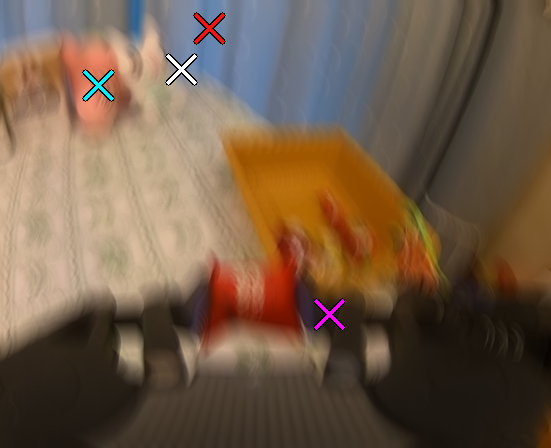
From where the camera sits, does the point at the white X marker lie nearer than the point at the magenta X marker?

no

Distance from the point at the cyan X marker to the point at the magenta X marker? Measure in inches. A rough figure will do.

around 24 in

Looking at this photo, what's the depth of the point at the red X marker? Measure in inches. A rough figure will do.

around 28 in

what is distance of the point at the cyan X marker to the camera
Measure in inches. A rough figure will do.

around 19 in

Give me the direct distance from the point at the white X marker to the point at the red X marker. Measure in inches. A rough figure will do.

around 6 in

